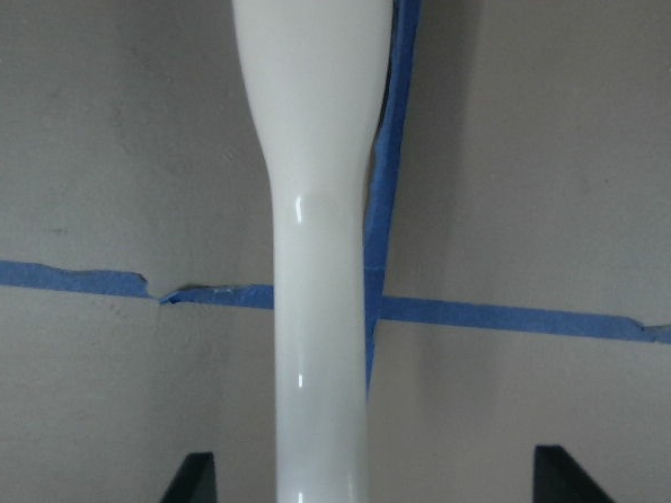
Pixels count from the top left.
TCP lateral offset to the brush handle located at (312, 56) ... 0.016 m to the left
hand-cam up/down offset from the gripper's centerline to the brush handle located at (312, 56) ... 0.112 m up
